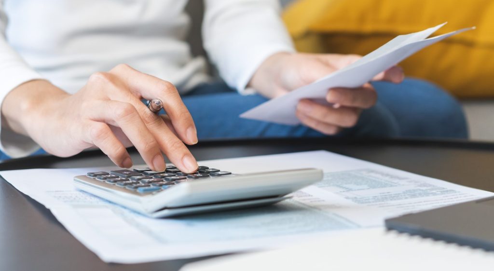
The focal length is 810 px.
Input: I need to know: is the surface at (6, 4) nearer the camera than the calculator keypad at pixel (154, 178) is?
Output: no
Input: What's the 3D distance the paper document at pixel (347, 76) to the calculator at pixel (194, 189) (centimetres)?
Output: 27.8 centimetres
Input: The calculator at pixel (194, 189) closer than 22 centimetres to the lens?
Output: no
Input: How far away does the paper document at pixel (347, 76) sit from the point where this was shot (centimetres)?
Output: 76.2 centimetres
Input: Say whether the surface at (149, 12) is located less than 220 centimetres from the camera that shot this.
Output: yes
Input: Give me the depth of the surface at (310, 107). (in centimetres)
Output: 88.2 centimetres
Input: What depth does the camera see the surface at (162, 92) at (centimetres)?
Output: 67.9 centimetres
